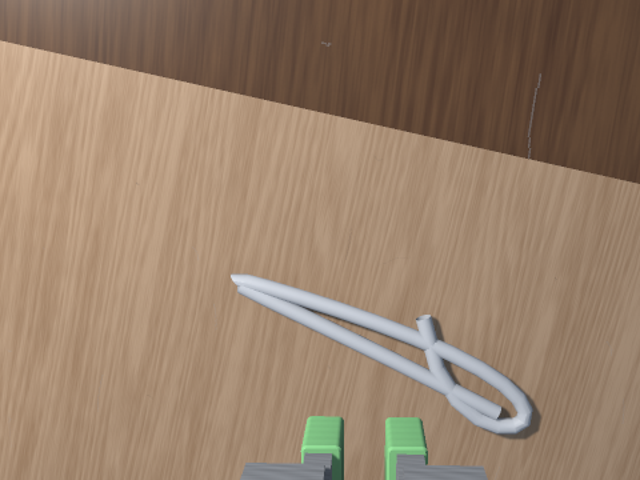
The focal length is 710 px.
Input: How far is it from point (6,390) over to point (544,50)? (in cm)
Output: 25.0 cm
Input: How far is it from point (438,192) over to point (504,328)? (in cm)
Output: 5.9 cm
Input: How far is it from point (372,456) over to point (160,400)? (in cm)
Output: 8.9 cm
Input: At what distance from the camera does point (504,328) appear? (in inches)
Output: 10.7 in
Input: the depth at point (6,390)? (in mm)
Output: 298 mm
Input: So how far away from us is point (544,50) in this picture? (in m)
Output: 0.254 m
